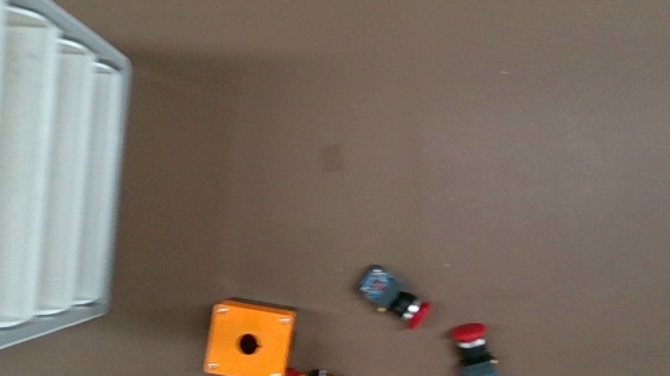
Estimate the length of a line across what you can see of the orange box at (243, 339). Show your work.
True size ~ 8.2 cm
Opposite edges: (209, 334), (290, 347)
Size in pixels = sqrt((290 - 209)**2 + (347 - 334)**2) = 82 px
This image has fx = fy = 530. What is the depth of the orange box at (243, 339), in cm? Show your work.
Distance from the camera = focal length * true size / size in pixels = 530 * 8.2 / 82 = 53.0 cm
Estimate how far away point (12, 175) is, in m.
0.425
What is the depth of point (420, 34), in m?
0.584
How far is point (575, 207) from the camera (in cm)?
59.2
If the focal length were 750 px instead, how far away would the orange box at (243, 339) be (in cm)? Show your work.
Distance from the camera = focal length * true size / size in pixels = 750 * 8.2 / 82 = 75.0 cm
